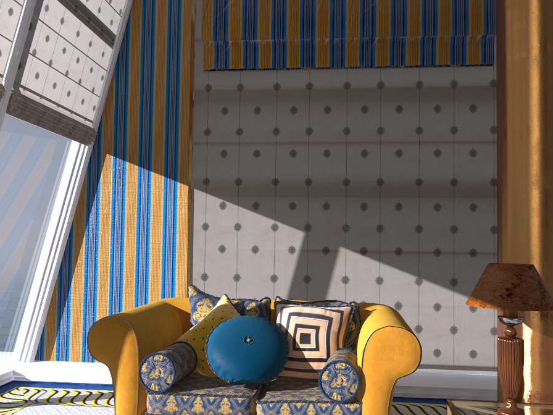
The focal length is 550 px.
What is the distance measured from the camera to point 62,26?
4.36 meters

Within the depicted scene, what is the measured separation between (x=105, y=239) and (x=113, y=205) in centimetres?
33

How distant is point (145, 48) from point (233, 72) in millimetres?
892

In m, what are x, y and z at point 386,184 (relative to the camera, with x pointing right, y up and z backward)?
(1.01, 0.21, -5.04)

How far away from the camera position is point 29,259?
27782 mm

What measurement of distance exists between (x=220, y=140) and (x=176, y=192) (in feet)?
2.12

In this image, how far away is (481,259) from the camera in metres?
4.90

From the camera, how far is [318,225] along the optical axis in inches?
200

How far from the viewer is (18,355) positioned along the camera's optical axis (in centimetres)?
513

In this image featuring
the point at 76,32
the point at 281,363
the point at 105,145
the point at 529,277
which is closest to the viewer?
the point at 529,277

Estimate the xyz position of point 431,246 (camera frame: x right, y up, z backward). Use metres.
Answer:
(1.40, -0.36, -4.96)

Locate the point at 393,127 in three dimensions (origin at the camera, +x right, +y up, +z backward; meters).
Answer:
(1.08, 0.74, -5.06)

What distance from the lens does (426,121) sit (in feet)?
16.5

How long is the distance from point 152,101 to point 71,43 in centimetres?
96

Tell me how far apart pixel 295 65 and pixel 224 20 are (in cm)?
78

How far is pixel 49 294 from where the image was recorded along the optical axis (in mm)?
5199

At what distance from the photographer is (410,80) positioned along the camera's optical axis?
5.08 meters

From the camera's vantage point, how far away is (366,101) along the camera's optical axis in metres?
5.11

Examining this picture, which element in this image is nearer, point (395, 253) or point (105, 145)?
point (395, 253)

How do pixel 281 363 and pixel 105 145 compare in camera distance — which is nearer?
pixel 281 363

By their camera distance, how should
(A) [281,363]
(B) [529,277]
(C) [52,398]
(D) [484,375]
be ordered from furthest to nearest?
(D) [484,375]
(C) [52,398]
(A) [281,363]
(B) [529,277]

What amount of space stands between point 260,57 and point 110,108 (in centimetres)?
154
